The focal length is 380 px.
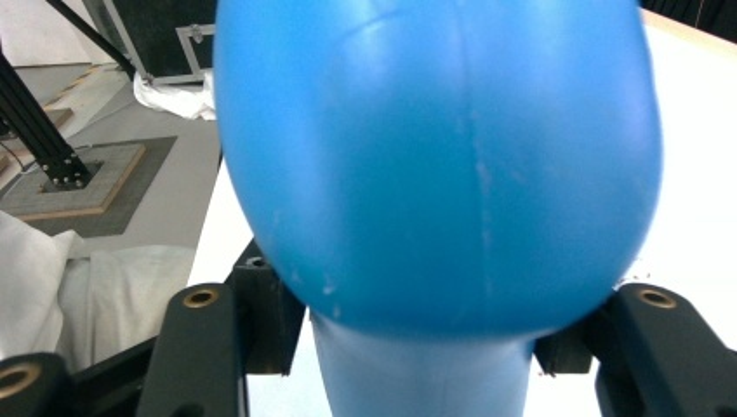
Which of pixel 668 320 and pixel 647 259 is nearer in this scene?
pixel 668 320

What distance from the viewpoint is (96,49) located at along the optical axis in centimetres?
241.7

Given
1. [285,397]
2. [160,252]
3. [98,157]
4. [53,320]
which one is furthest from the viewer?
[98,157]

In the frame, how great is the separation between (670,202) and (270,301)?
10.47 inches

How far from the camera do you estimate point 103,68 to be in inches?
92.99

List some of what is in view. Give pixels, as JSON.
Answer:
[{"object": "bottle", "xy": [435, 157]}]

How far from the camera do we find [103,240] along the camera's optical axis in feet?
3.896

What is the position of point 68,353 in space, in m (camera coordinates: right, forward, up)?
(-0.259, 0.325, -0.126)

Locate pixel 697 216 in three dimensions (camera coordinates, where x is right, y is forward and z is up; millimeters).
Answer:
(199, 225, -4)

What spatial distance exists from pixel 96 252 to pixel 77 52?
9.129 feet

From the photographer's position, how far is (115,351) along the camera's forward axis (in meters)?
0.335

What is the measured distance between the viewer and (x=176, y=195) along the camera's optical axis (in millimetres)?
1337

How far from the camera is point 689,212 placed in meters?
0.228

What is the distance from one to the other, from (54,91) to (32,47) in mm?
582

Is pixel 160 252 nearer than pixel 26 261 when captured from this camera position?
No

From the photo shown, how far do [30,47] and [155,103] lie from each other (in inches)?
53.43

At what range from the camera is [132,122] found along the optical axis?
1.778 metres

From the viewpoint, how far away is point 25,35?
2350 millimetres
